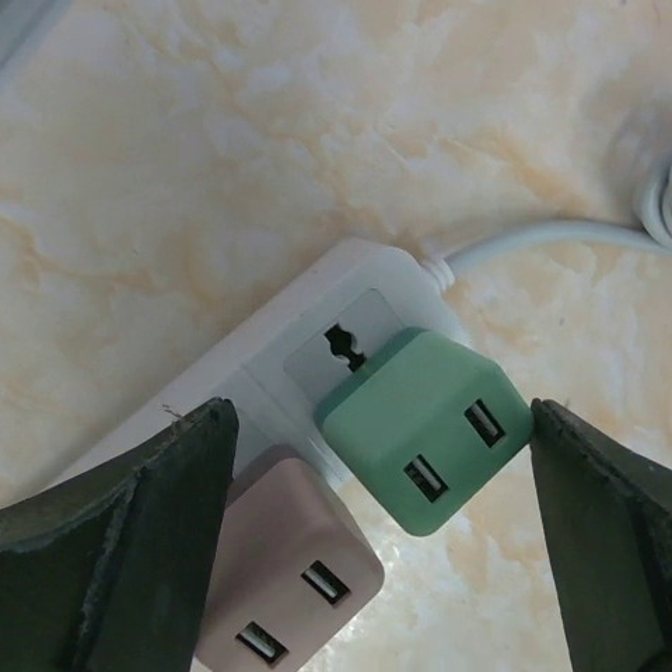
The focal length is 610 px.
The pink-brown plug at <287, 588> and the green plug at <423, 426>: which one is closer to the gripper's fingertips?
The green plug.
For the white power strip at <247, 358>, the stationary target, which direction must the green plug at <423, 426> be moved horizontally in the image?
Left.
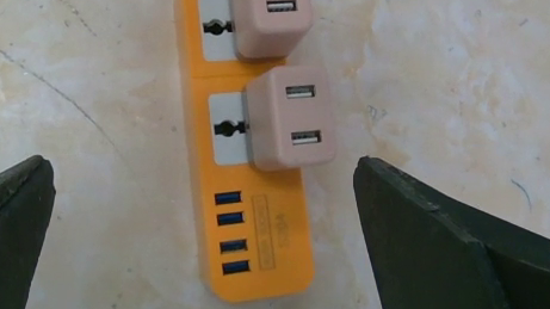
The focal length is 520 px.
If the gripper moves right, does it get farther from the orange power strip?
No.
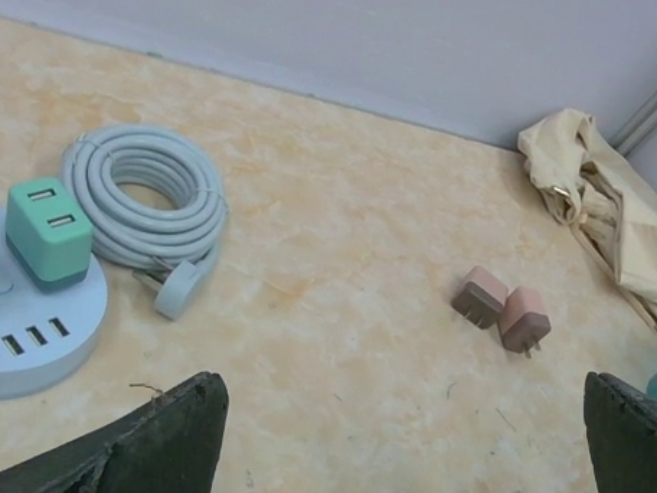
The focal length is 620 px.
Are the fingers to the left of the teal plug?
No.
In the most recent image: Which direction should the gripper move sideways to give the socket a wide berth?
Right.
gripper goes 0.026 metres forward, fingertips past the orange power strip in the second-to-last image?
Yes.
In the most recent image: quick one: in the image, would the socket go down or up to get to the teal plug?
Up.
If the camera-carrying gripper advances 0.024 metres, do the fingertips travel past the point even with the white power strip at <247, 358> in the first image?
Yes.
